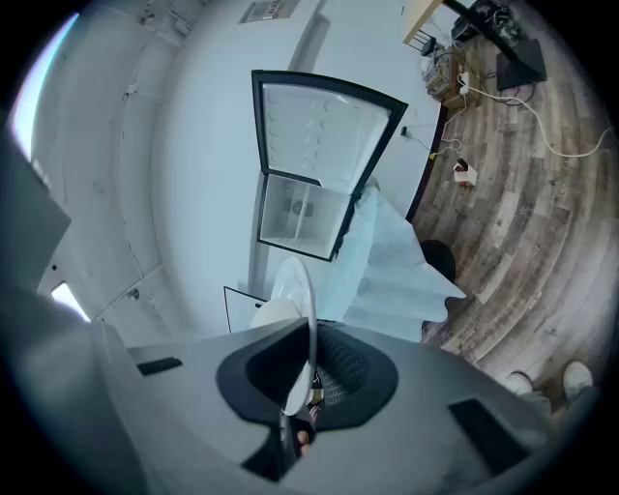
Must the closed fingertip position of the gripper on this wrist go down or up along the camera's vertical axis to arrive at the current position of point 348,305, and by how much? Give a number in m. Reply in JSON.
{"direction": "down", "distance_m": 0.144}

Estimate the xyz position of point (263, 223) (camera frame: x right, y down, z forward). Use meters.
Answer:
(-0.255, -0.115, 0.764)

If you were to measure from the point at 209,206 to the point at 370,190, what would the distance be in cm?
145.6

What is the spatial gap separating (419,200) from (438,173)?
0.949 feet

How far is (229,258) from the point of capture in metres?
1.492

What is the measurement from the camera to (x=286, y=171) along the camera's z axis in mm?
574

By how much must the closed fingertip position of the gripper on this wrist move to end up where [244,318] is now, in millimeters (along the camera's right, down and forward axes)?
(-851, 899, 1568)

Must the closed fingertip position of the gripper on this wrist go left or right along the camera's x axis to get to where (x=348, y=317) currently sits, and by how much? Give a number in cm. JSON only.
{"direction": "right", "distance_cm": 13.7}

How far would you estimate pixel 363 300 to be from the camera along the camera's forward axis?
42.9cm

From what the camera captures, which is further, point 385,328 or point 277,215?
point 277,215

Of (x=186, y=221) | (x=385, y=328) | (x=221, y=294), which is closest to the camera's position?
(x=385, y=328)

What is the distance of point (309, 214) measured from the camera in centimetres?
91.0

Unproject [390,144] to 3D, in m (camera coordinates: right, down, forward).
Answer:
(0.664, -0.840, 0.989)

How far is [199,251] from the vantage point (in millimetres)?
1515

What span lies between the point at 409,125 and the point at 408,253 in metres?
1.240

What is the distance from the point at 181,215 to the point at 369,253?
193.4cm

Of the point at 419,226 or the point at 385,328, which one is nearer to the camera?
the point at 385,328

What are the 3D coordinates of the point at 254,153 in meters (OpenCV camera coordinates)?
(-0.450, -0.740, 1.022)

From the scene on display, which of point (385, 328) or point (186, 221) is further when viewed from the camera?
point (186, 221)

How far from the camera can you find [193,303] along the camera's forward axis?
2.008 m

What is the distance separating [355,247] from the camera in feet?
1.796

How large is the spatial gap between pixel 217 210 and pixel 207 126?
0.806 metres

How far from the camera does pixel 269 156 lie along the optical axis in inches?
20.54

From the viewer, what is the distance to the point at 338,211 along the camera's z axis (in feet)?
2.877

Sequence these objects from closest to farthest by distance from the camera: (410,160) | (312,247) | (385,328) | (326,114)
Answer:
1. (326,114)
2. (385,328)
3. (312,247)
4. (410,160)

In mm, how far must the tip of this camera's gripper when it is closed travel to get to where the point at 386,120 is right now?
487

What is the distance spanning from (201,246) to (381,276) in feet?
6.013
